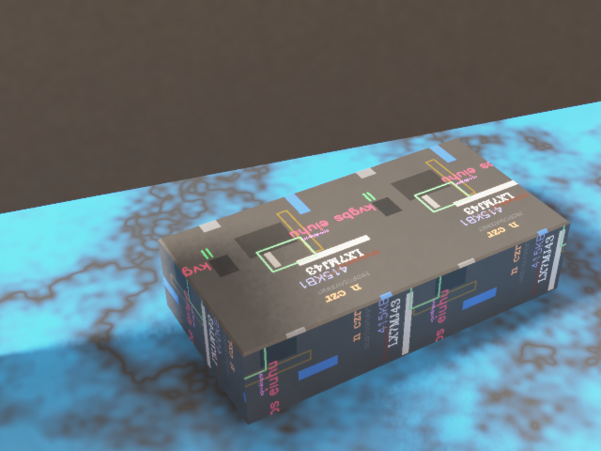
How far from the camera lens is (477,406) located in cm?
30.3

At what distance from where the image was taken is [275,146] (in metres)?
0.709

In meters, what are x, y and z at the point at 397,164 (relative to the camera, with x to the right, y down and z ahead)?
(0.038, -0.024, 0.359)

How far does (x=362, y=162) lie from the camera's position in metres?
0.421

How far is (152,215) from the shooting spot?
39.0cm

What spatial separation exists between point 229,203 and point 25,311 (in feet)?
0.326

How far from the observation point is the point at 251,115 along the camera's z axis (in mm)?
685

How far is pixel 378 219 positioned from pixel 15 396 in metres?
0.141

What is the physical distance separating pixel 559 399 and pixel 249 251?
0.116m

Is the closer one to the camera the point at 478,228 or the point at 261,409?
the point at 261,409

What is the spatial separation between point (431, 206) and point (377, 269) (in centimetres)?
4.2

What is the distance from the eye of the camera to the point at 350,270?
30.9 cm

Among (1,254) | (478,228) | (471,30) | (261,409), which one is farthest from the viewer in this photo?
(471,30)

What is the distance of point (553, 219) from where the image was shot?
1.081 ft

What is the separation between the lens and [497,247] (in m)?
0.317

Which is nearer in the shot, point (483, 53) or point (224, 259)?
point (224, 259)

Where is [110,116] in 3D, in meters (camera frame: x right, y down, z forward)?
(-0.136, -0.077, 0.650)

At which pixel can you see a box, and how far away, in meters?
[357,272], 0.307 meters
